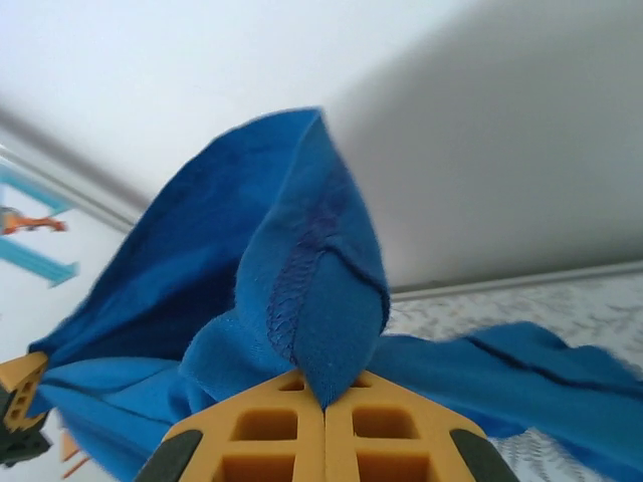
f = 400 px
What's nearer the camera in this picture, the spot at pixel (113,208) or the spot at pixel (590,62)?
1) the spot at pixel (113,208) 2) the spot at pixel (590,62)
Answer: 2
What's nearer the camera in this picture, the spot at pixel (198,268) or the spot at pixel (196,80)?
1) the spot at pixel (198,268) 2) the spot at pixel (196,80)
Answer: 1
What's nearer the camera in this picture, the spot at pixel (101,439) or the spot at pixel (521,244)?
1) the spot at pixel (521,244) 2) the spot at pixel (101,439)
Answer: 2
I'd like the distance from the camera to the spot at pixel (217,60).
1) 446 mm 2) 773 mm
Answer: 1
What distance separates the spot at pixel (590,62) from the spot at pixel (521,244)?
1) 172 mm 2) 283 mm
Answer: 2
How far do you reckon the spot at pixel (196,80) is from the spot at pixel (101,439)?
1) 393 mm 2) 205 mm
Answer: 1
